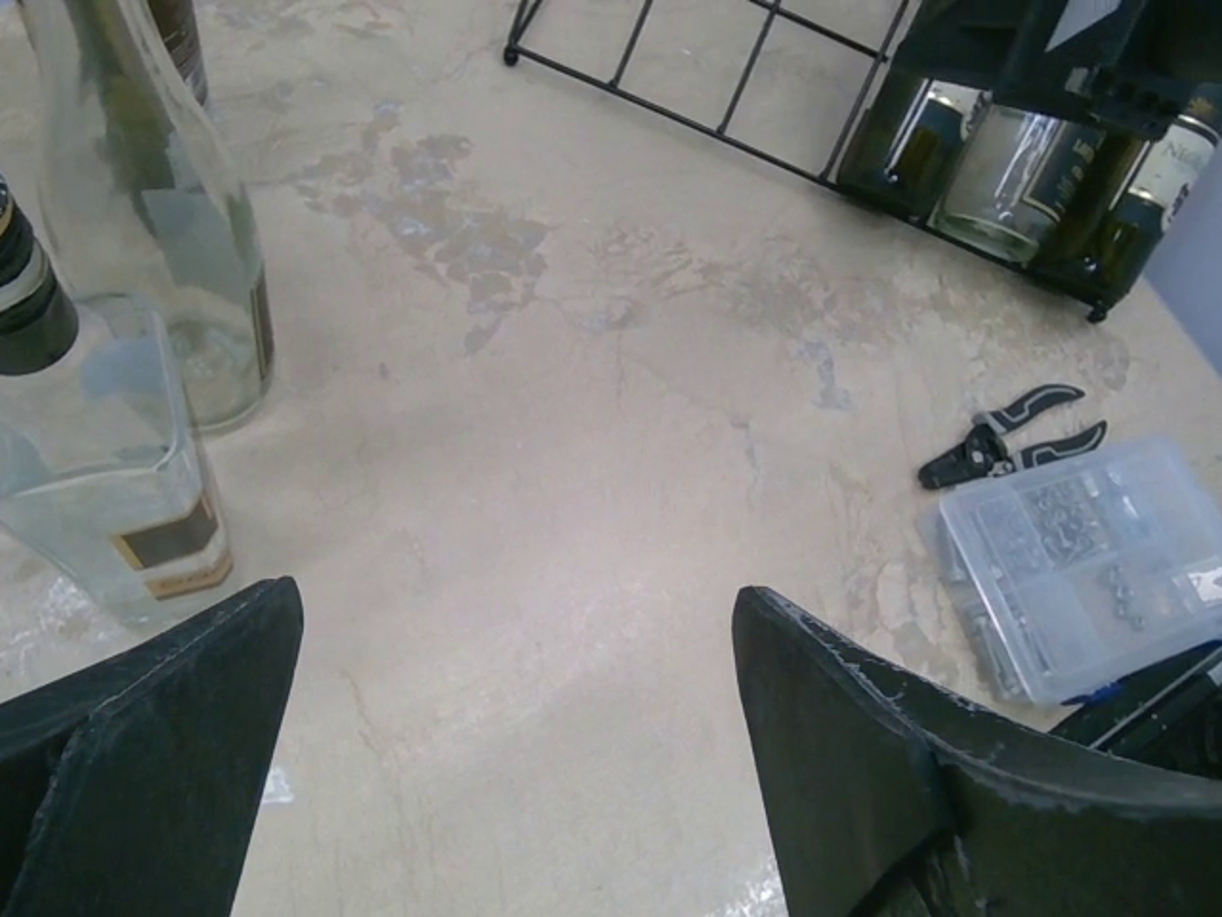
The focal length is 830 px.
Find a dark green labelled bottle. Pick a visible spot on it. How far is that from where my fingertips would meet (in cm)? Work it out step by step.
Where the fingertips would meet: pixel (515, 599), depth ≈ 14.8 cm
Dark green labelled bottle: pixel (1095, 262), depth ≈ 60.4 cm
Forward = object depth - fingertip depth = 60.4 - 14.8 = 45.6 cm
Right of the fingertips ≈ 40.6 cm
Down from the fingertips ≈ -17.2 cm
Total distance = √(forward² + right² + down²) = √(45.6² + 40.6² + (-17.2)²) = 63.4 cm
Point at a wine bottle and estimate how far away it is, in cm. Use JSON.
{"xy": [71, 457], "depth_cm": 23.9}
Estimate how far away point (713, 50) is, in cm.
67.4
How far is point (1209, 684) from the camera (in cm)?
54.0
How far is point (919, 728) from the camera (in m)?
0.08
